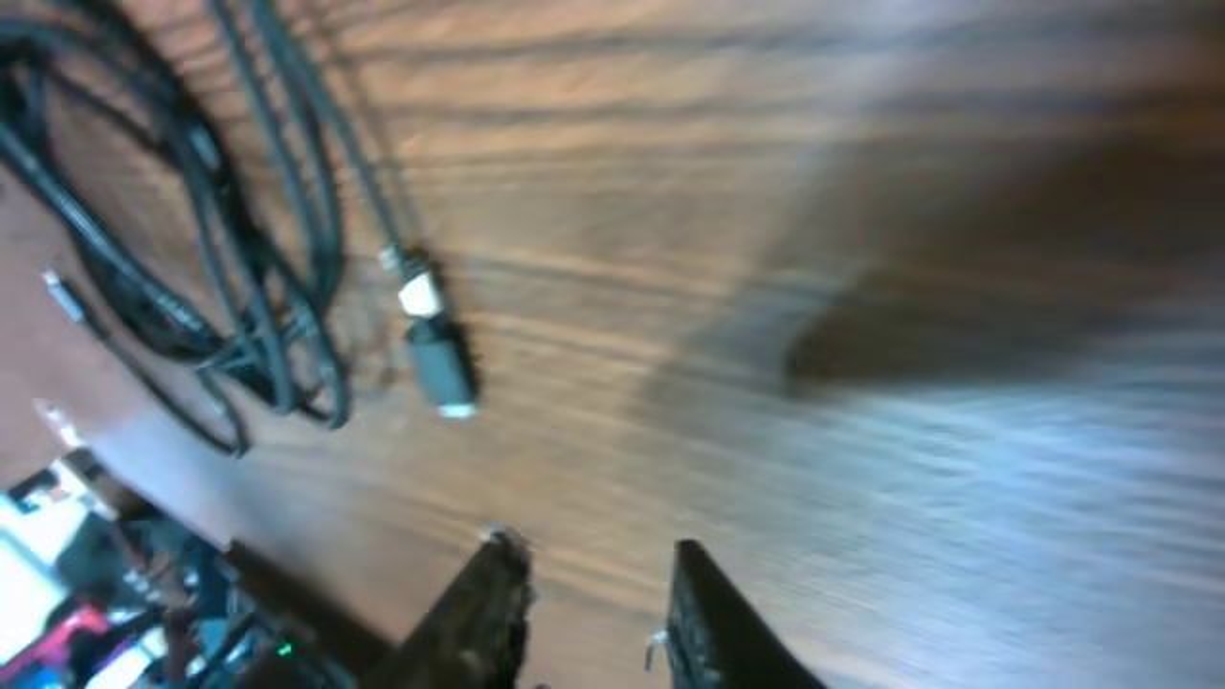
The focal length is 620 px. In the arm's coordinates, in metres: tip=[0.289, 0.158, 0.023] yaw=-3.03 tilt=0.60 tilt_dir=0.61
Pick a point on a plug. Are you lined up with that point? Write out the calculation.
Plug: pixel (441, 360)
Spot straight below the gripper: (700, 427)
Gap right in the image: about -0.062 m
Gap up in the image: about -0.009 m (as if seen from straight overhead; perspective puts the point's pixel above the landing spot)
Image right, in the arm's axes = (cos(yaw), sin(yaw)) = (cos(-3.03), sin(-3.03)) = (-0.994, -0.111)
Image up, in the arm's axes = (-sin(yaw), cos(yaw)) = (0.111, -0.994)
Move = gap right * image right + gap up * image up = -0.062 * (-0.994, -0.111) + (-0.009) * (0.111, -0.994) = (0.061, 0.016) m
Target = tip + move = (0.289, 0.158) + (0.061, 0.016) = (0.350, 0.174) m
Distance to move = sqrt(0.061^2 + 0.016^2) = 0.063 m
Lined up (within 0.02 m)? 0.063 >= 0.02, so no
